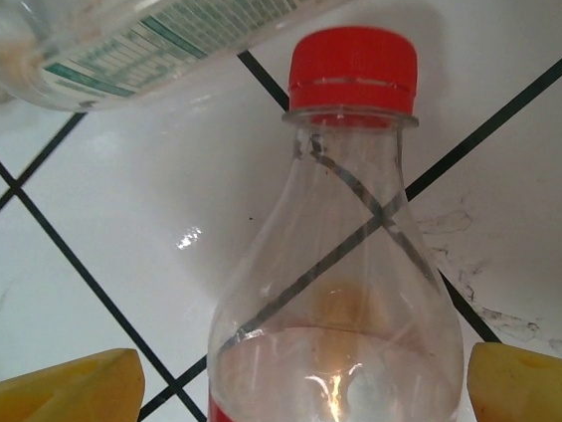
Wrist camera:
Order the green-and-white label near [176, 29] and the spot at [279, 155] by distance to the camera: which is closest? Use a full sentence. From the camera's viewpoint, the closer of the green-and-white label near [176, 29] and the spot at [279, 155] is the green-and-white label near [176, 29].
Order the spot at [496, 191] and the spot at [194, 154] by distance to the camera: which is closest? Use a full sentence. From the camera's viewpoint, the closer of the spot at [496, 191] and the spot at [194, 154] is the spot at [496, 191].
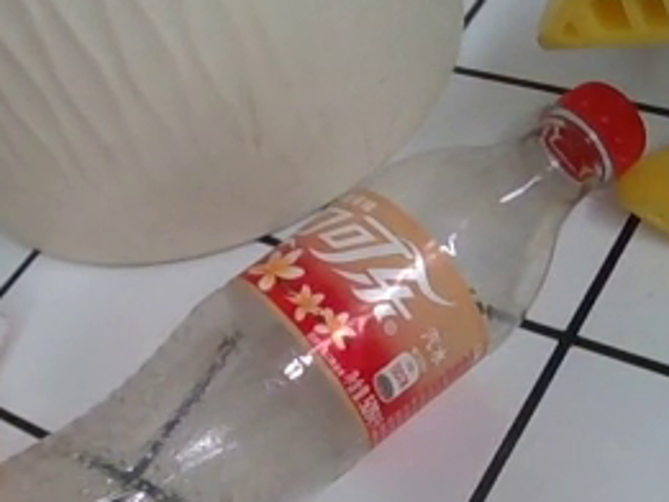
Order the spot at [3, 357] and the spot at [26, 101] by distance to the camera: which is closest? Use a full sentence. From the camera's viewpoint, the closer of the spot at [3, 357] and the spot at [26, 101] is the spot at [26, 101].
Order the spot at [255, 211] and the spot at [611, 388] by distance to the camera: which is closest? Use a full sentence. From the camera's viewpoint, the closer of the spot at [255, 211] and the spot at [611, 388] is the spot at [611, 388].
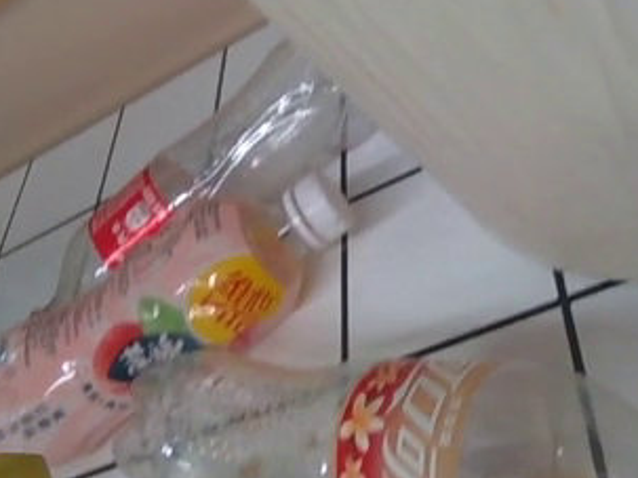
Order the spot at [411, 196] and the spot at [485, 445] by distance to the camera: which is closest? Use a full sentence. From the camera's viewpoint, the closer of the spot at [411, 196] and the spot at [485, 445] is the spot at [485, 445].
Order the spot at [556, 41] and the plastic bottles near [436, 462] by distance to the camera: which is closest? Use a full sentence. From the camera's viewpoint, the closer of the spot at [556, 41] and the plastic bottles near [436, 462] is the spot at [556, 41].
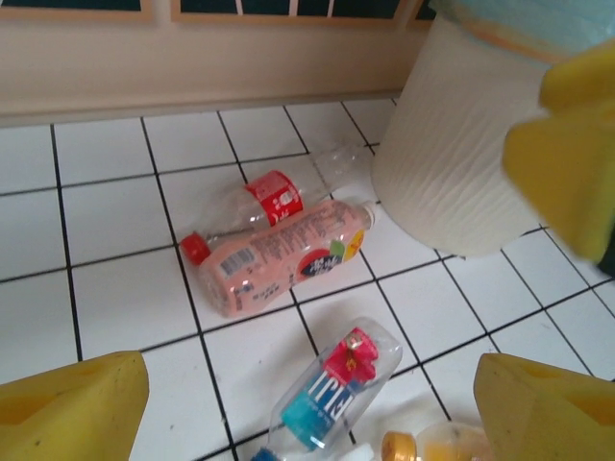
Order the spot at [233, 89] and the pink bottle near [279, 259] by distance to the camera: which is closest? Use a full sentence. From the camera's viewpoint, the closer of the spot at [233, 89] and the pink bottle near [279, 259] is the pink bottle near [279, 259].
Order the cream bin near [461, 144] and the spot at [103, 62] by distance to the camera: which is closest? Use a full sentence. From the camera's viewpoint, the closer of the cream bin near [461, 144] and the spot at [103, 62] is the cream bin near [461, 144].
